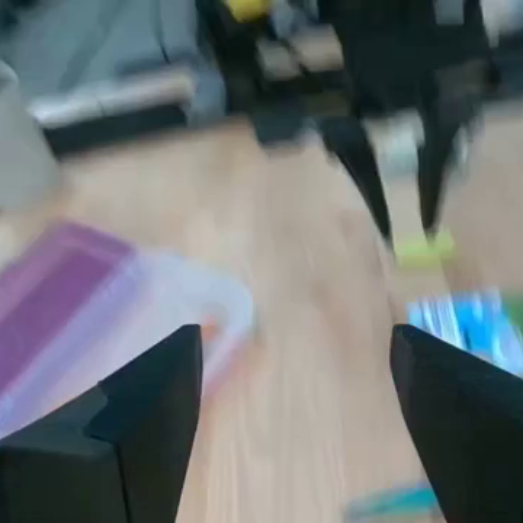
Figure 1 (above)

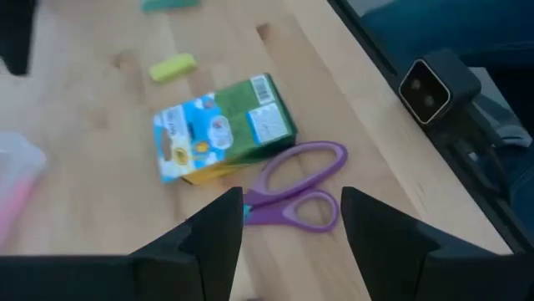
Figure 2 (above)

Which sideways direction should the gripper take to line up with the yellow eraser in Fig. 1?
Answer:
Right
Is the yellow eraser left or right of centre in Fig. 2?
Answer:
Left
